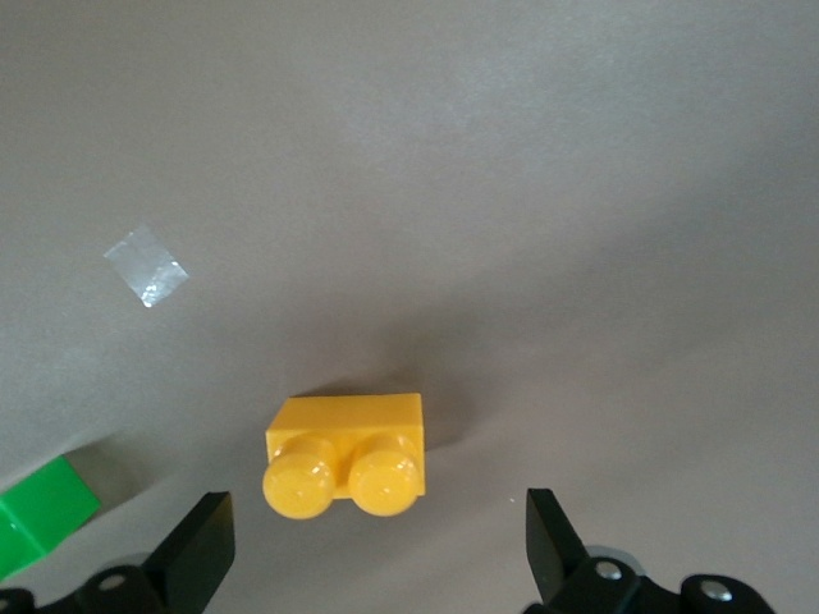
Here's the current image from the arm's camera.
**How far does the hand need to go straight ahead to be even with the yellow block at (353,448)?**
About 1.3 in.

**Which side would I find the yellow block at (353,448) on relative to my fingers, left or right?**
Left.

